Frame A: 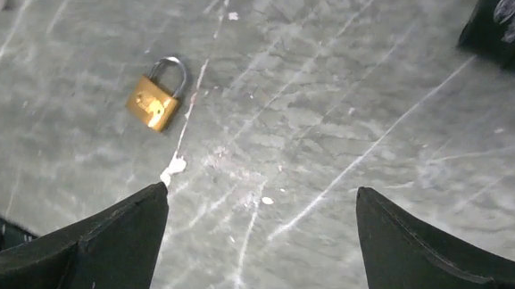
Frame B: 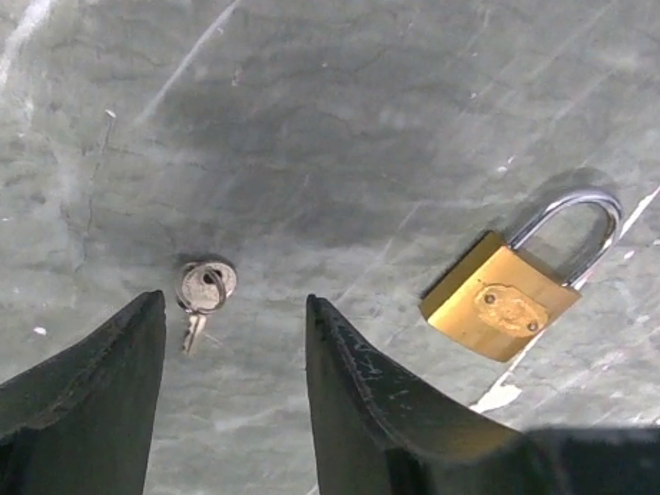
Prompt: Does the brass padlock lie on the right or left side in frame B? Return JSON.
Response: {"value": "right"}

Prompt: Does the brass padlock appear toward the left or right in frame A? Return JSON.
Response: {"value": "left"}

